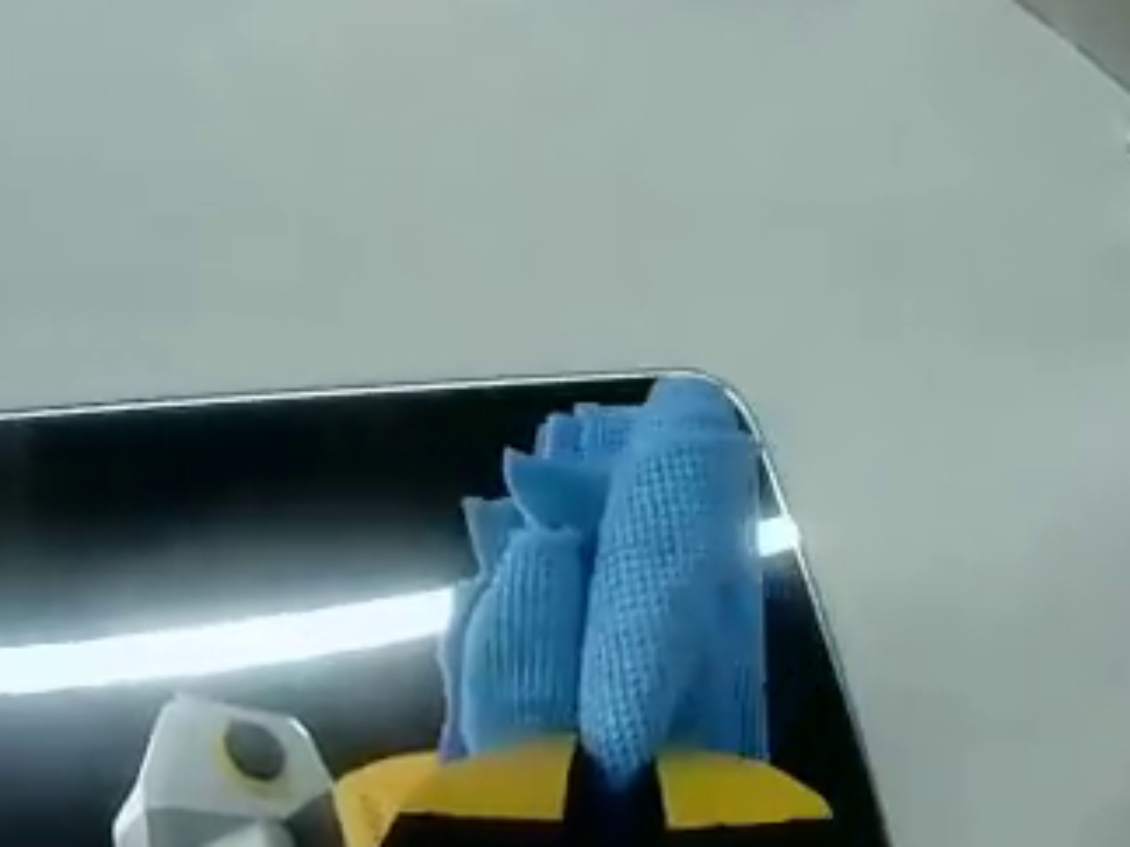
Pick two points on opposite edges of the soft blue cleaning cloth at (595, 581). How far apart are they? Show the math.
Actual size ≈ 5.2 cm
Opposite edges: (474, 581), (757, 581)
Size in the image = 757 - 474 = 283 px
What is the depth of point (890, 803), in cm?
16.5
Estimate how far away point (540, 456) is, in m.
0.149
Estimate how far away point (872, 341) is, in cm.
23.6
